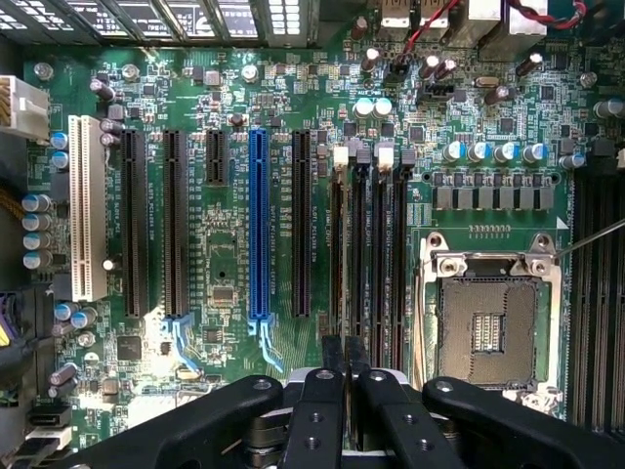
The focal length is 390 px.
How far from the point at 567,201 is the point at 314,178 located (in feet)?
0.427

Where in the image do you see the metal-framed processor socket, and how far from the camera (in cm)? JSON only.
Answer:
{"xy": [485, 333], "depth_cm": 19.6}

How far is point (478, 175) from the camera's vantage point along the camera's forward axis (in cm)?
19.2

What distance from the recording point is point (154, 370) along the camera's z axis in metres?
0.192

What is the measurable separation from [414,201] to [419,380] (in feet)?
0.298

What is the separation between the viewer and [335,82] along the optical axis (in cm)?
18.9

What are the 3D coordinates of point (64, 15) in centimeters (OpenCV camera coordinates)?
(-10.3, -9.4, 15.9)

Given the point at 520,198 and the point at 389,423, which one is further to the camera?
the point at 520,198

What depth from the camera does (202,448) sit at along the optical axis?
86 millimetres

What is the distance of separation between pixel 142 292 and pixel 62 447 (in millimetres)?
88

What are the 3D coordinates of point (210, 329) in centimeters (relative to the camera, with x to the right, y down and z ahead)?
(-5.1, 4.5, 19.2)

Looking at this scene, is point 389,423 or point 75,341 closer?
point 389,423

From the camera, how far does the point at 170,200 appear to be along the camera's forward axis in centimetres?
18.0

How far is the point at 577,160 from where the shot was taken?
188 millimetres

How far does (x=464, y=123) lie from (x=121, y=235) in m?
0.178

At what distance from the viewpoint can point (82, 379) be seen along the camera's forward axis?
7.53 inches

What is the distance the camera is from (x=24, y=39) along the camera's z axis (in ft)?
0.583
